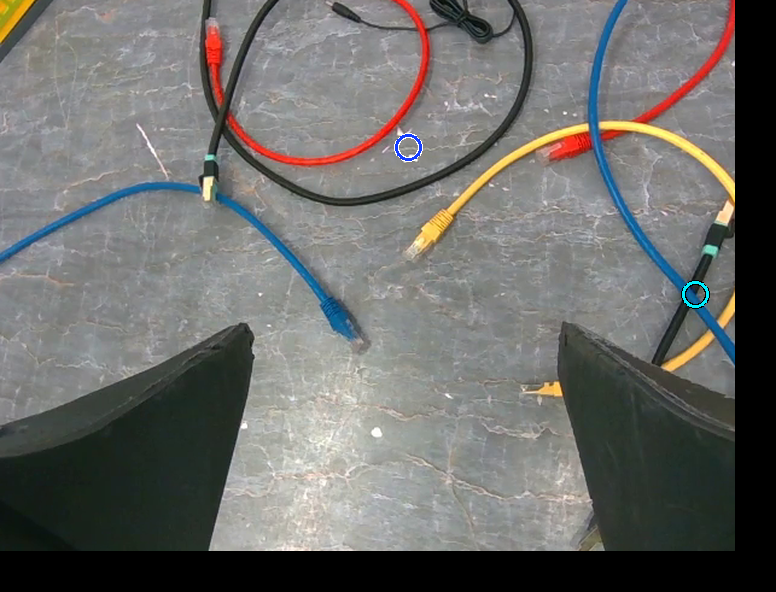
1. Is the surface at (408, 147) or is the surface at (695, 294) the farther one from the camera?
the surface at (408, 147)
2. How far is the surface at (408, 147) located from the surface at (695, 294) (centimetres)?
about 22.6 centimetres
